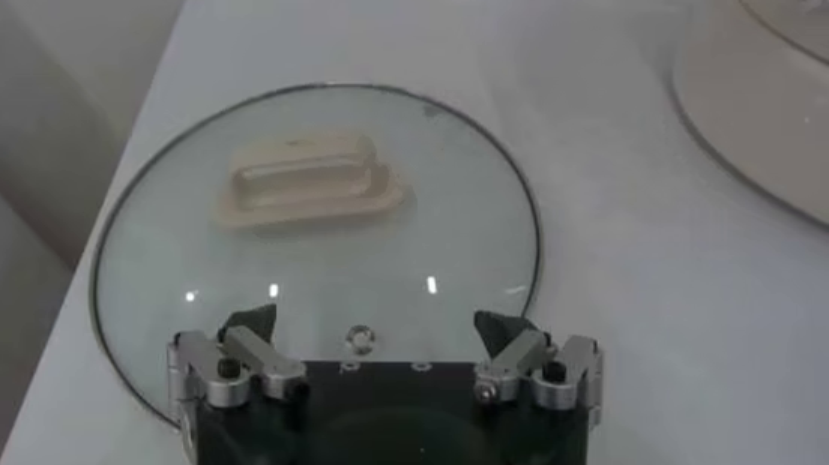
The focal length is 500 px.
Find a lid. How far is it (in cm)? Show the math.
Position in the image: (337, 204)
Edge pixels: (91, 274), (531, 199)
Size in pixels = √((531 - 91)² + (274 - 199)²) = 446 px
Physical size ≈ 28.2 cm
Distance = focal length · physical size / size in pixels = 500 · 28.2 / 446 = 31.6 cm
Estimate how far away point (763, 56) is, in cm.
27.2
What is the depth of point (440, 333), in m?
0.268
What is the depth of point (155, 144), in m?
0.392
